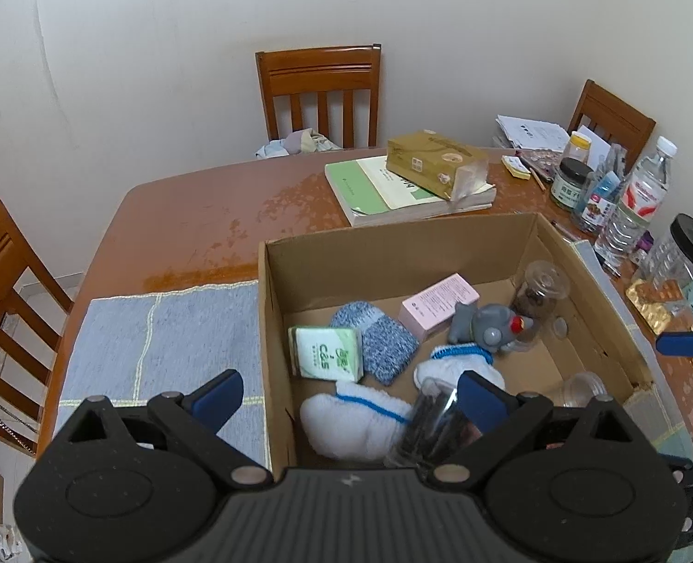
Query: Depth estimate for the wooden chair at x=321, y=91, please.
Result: Maybe 0.965 meters.
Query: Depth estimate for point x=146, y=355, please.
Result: Maybe 0.326 meters.
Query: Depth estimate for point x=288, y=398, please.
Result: Maybe 0.264 meters.
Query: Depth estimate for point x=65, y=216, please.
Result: Maybe 1.102 meters.
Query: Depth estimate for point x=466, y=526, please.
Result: Maybe 0.043 meters.
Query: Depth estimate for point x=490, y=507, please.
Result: Maybe 0.046 meters.
